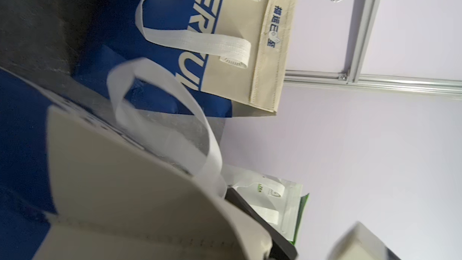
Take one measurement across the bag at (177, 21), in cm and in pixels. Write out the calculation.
Physical span ≈ 23.0 cm
Endpoints: (98, 8), (288, 40)
Span in pixels = √((288 - 98)² + (40 - 8)²) = 193 px
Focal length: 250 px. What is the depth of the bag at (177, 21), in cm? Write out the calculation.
Depth = focal length × physical span / span in pixels = 250 × 23.0 / 193 = 29.8 cm
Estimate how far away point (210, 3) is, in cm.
29.7
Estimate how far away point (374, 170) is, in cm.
74.8
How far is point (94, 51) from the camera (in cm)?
29.3
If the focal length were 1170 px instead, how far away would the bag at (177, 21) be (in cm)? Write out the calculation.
Depth = focal length × physical span / span in pixels = 1170 × 23.0 / 193 = 139.4 cm
